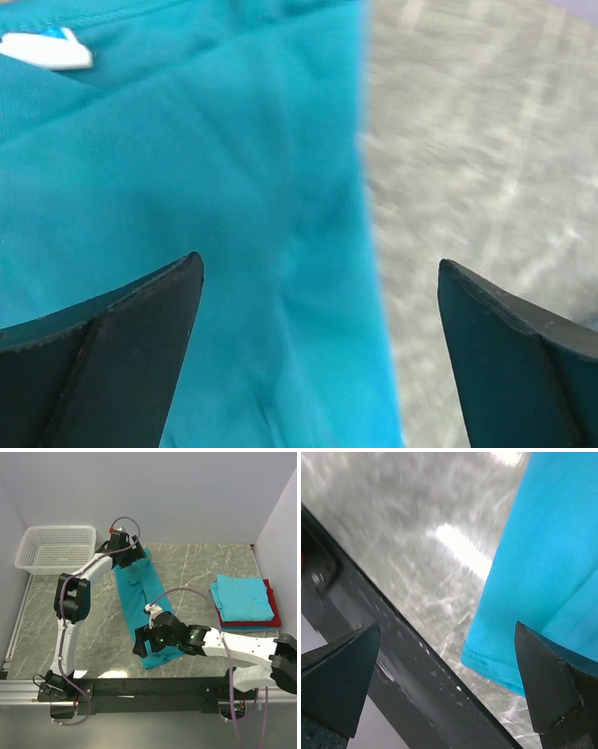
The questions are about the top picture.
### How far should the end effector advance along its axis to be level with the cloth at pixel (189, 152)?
It's 5.7 cm.

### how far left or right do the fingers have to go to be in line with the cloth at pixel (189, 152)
6.0 cm to the left to line up with the cloth at pixel (189, 152).

